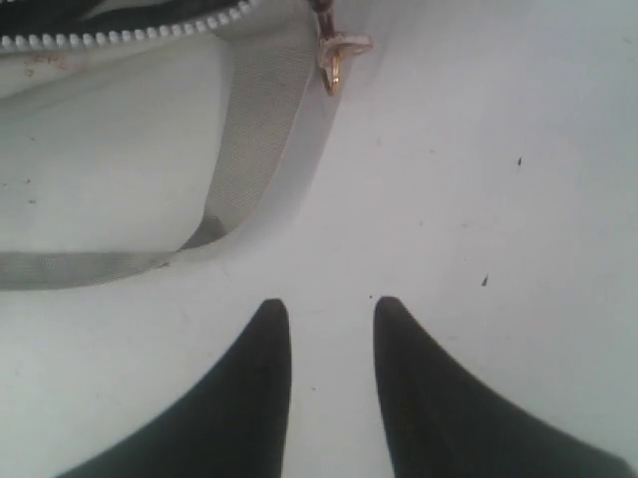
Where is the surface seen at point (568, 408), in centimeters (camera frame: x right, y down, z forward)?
(12.2, 9.4, 24.2)

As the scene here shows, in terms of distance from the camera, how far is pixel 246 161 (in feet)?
0.768

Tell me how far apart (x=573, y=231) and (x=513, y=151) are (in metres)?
0.048

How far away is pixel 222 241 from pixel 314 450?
11.3 cm

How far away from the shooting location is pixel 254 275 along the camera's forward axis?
0.239 meters

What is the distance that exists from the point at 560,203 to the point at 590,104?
0.048m

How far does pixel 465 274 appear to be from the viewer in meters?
0.238

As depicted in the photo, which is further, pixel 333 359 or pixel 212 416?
pixel 333 359

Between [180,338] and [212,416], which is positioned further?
[180,338]

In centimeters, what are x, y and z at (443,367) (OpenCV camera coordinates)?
(2.1, 2.6, 8.4)

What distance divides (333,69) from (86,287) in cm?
15.8

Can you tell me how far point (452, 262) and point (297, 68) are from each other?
0.117 metres

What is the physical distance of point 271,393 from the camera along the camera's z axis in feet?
0.303

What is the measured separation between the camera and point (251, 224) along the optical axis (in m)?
0.237

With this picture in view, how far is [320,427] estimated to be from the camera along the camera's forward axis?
0.801 feet

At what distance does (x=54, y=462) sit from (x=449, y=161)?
0.803ft

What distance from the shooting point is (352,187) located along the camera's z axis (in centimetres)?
23.5

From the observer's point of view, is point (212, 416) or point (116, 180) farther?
point (116, 180)

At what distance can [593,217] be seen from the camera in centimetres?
23.5

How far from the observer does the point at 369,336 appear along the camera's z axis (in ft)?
0.790

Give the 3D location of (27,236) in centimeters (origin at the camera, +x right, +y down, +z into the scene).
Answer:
(-14.0, 0.9, 24.0)
